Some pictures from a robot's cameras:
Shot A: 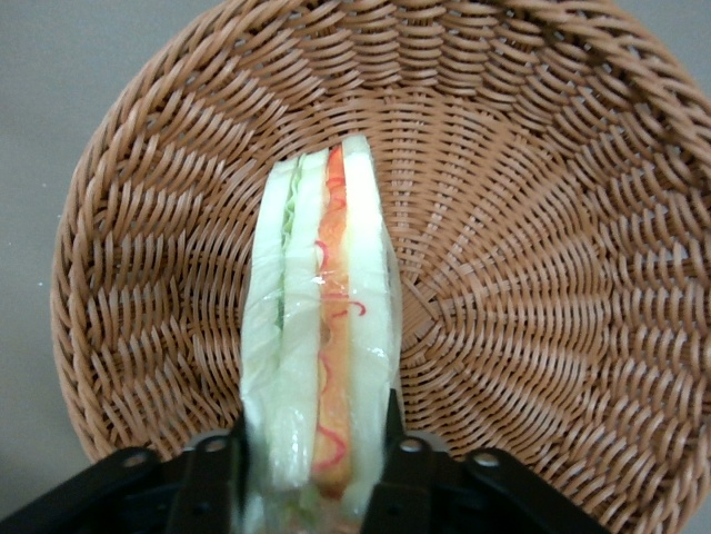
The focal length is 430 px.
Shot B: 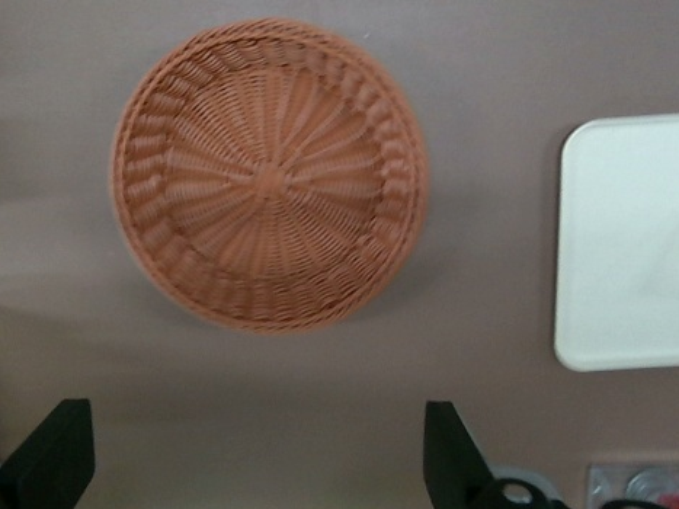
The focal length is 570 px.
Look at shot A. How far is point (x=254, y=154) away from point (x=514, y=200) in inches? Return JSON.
{"value_in": 5.0}
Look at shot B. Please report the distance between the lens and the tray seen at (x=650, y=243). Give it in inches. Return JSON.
{"value_in": 23.3}
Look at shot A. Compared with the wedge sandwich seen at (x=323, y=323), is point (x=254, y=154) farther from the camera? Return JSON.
{"value": true}
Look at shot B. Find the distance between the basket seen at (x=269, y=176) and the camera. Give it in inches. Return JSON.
{"value_in": 21.8}
